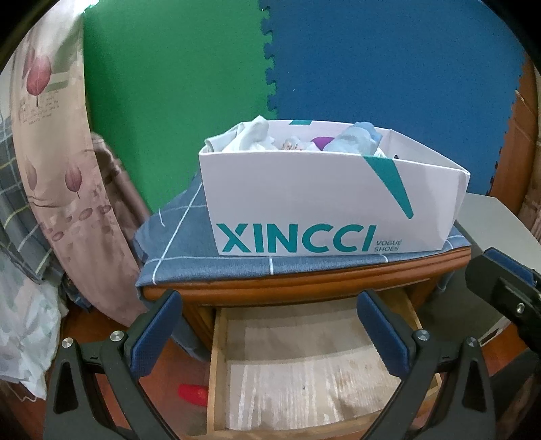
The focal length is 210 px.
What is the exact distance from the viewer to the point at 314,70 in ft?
1.336

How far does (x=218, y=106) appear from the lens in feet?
1.583

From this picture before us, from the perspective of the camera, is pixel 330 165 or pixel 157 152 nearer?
pixel 330 165

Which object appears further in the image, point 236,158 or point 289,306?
point 289,306

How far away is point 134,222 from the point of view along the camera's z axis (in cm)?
61.0

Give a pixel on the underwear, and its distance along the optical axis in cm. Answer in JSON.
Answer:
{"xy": [352, 140], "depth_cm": 23.2}

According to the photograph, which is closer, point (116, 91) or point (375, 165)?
point (375, 165)

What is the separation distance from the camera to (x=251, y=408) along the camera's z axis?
24.8 centimetres

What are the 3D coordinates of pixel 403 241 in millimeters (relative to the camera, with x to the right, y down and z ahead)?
(152, 13, 200)

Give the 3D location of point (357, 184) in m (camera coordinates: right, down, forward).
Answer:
(0.076, -0.039, 0.165)

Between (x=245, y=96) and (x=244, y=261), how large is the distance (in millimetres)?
464

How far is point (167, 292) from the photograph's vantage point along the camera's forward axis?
0.326 ft

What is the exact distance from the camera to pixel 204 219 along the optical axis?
0.289 meters

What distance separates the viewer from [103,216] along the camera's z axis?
46.1 cm

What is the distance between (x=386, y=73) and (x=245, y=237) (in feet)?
1.889

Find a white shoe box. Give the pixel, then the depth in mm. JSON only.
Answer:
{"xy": [304, 203], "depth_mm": 181}

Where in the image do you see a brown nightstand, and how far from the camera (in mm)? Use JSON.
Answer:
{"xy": [304, 283], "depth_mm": 202}

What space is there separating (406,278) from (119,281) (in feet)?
2.291

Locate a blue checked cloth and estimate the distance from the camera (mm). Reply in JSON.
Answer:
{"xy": [189, 244], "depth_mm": 241}

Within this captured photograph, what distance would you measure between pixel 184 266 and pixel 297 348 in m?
0.265

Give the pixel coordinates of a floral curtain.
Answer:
(51, 152)

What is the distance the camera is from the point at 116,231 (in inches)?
19.22
